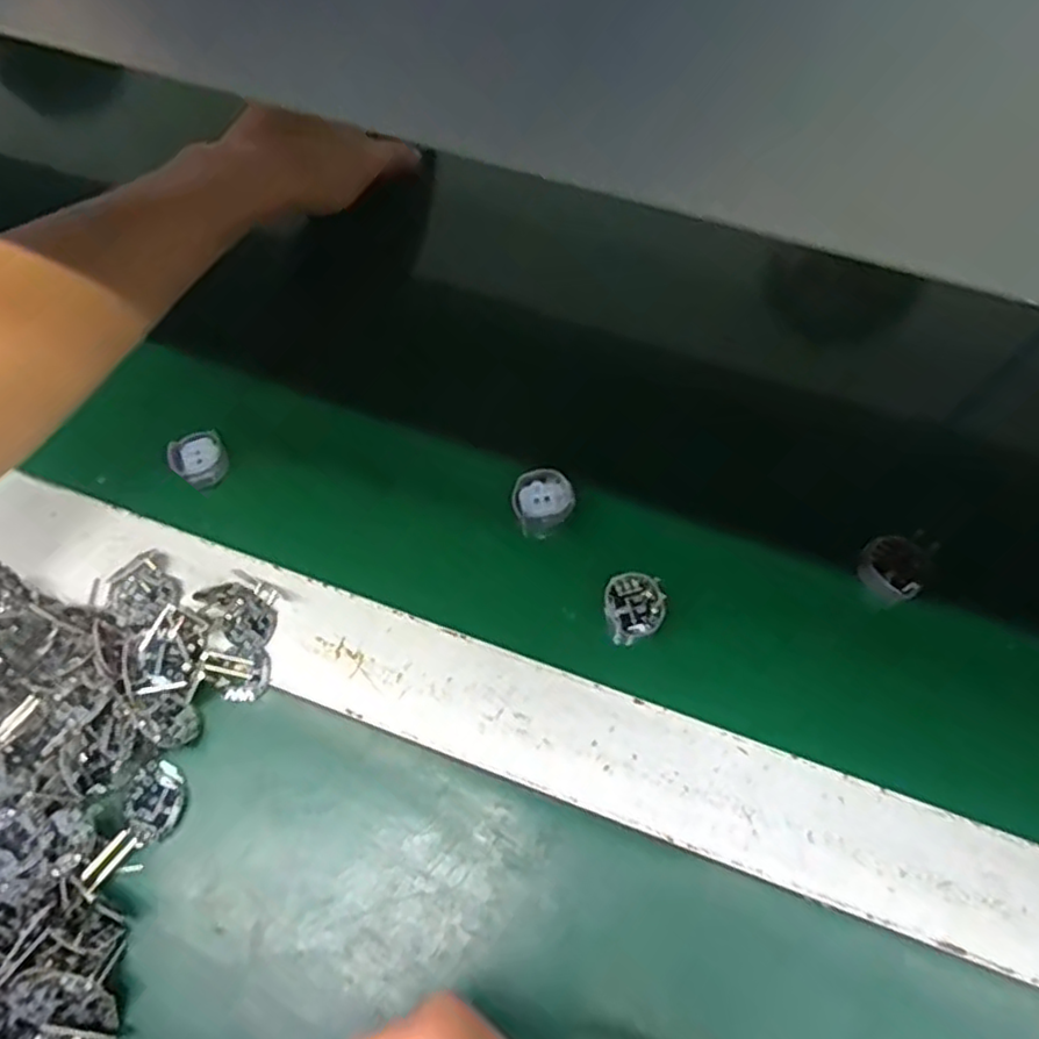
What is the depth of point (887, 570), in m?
0.345
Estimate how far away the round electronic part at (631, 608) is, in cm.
34.2
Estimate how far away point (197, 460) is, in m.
0.373
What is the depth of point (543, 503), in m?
0.365
